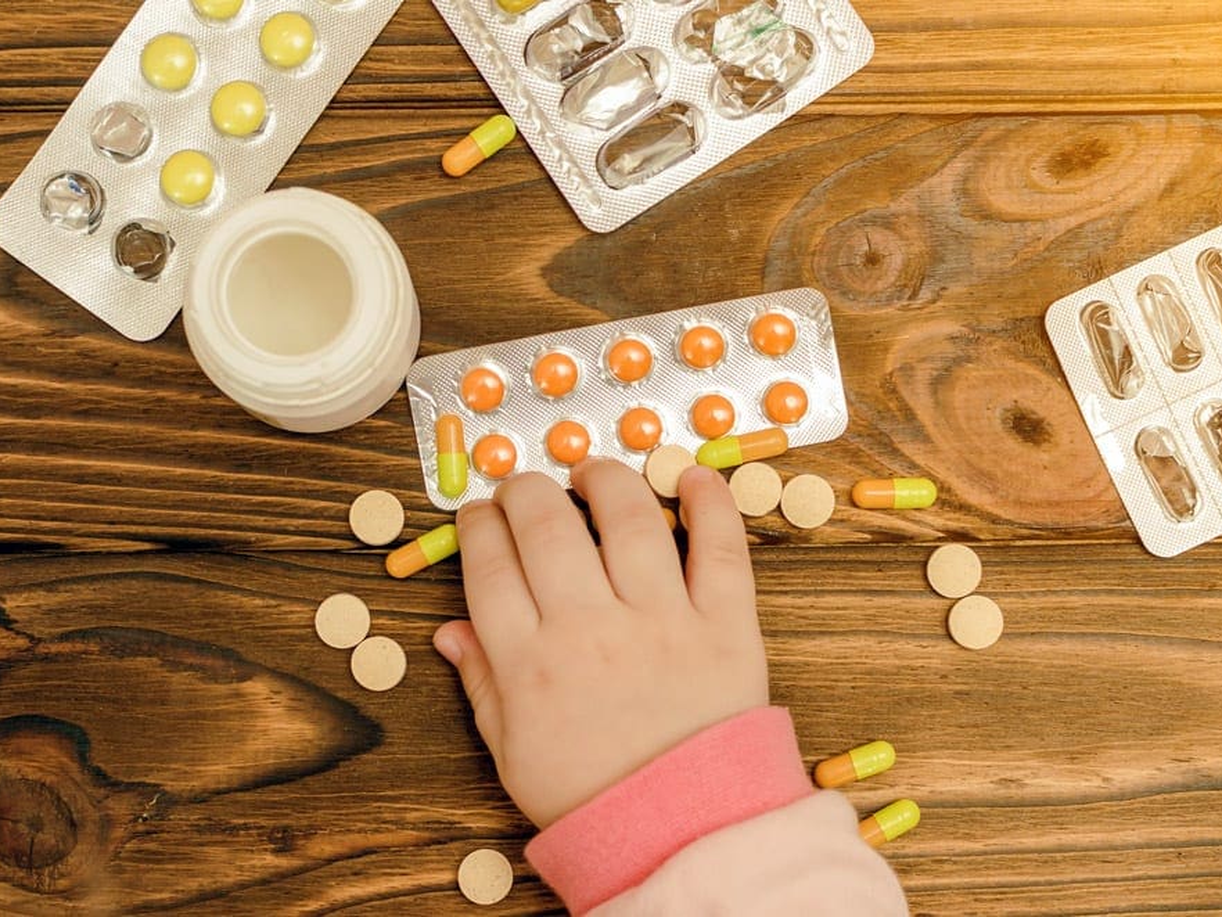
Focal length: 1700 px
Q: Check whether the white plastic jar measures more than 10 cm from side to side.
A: nope
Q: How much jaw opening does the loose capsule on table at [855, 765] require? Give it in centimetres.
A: I'd say 0.6 cm.
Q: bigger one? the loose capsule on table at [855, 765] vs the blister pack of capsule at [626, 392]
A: The blister pack of capsule, in real size.
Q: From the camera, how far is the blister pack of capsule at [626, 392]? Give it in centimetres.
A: 35.8 cm.
